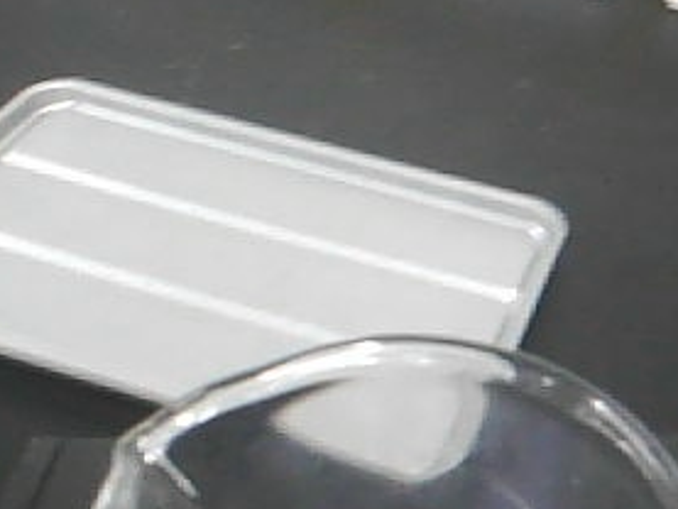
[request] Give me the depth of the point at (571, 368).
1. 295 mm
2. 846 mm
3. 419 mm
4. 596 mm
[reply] 3.
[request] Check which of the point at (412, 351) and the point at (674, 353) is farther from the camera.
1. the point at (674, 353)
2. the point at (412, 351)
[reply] 1.
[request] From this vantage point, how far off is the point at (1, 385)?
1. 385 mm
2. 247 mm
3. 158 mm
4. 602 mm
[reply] 1.
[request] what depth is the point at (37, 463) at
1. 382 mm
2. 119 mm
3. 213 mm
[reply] 2.
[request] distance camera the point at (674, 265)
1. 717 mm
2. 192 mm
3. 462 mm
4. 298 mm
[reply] 3.
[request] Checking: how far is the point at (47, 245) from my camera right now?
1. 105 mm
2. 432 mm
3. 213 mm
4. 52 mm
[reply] 2.
